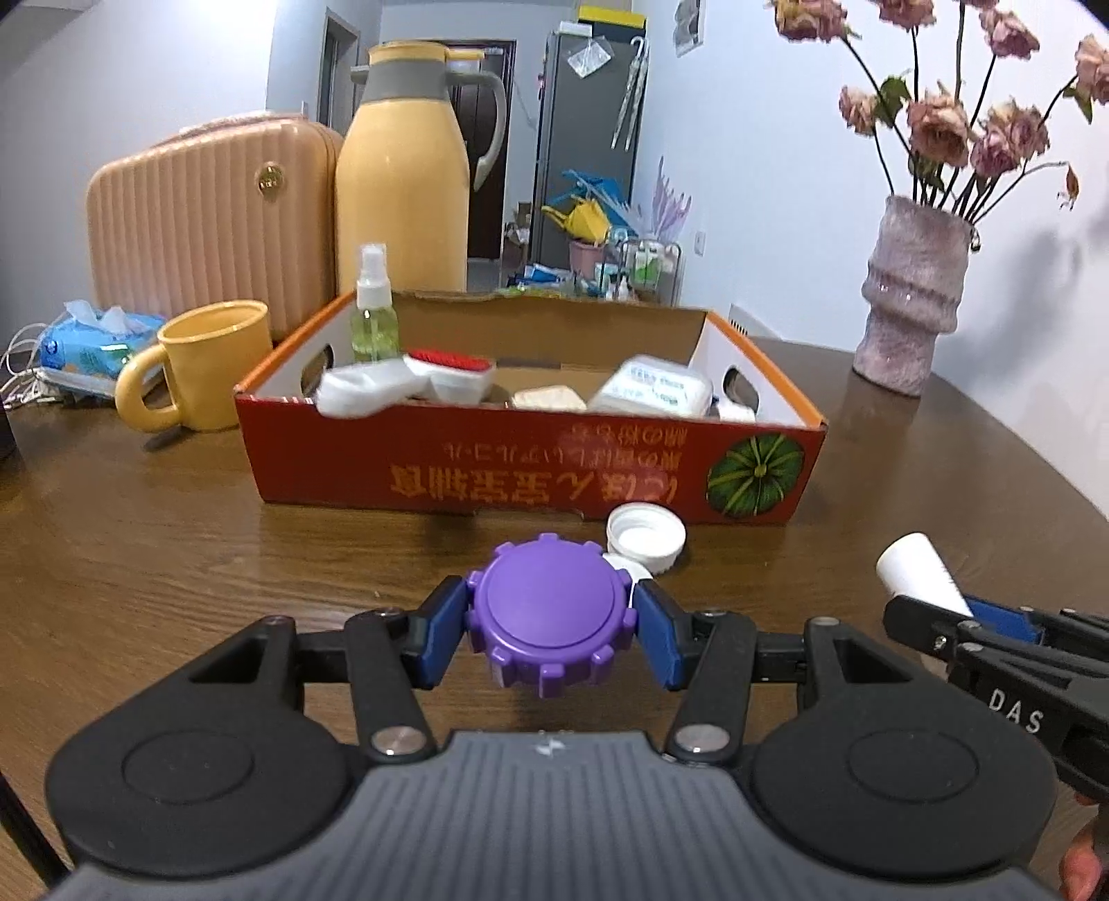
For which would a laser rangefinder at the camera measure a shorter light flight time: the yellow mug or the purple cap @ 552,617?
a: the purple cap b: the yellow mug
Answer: a
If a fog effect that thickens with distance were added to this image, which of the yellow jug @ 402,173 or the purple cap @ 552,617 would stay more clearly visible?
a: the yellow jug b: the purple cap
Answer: b
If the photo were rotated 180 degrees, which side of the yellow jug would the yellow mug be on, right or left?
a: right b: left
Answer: a
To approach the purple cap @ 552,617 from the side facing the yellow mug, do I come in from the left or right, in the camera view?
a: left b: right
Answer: a
